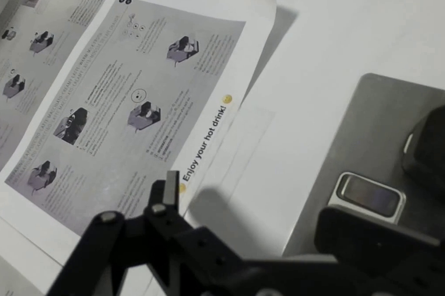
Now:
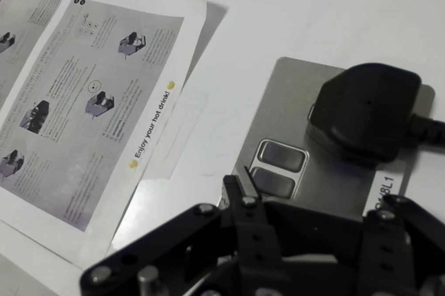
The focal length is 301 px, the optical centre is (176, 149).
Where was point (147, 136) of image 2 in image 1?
[198, 157]
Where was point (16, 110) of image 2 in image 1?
[51, 116]
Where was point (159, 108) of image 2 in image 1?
[213, 125]
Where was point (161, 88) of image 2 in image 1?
[215, 102]
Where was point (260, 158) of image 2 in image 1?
[340, 195]
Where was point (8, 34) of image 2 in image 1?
[46, 33]
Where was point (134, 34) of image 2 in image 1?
[185, 38]
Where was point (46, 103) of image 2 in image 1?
[84, 111]
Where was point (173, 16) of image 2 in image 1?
[232, 20]
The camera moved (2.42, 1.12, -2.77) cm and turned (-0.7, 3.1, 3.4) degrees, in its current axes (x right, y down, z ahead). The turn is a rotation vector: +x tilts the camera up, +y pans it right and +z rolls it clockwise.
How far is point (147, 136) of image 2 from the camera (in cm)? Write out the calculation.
In image 1: (198, 157)
Lens distortion: small
With the camera's turn undone = (198, 157) rotated by (0.7, -3.1, -3.4) degrees = (182, 152)
Parallax in x = 182 − 147 = 35 px
Pixels from centre = 182 − 176 = 6 px
Depth = (focal length × move right − pixels from centre × move ahead) / parallax = (301 × 2.42 − 6 × (-2.77)) / 35 = (728.42 − (-16.62)) / 35 = 745.04 / 35 = 21.3 cm
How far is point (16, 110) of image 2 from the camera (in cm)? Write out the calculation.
In image 1: (51, 116)
Lens distortion: small
With the camera's turn undone = (51, 116) rotated by (0.7, -3.1, -3.4) degrees = (29, 120)
Parallax in x = 29 − 16 = 13 px
Pixels from centre = 29 − 176 = -147 px
Depth = (focal length × move right − pixels from centre × move ahead) / parallax = (301 × 2.42 − (-147) × (-2.77)) / 13 = (728.42 − 407.19) / 13 = 321.23 / 13 = 24.7 cm
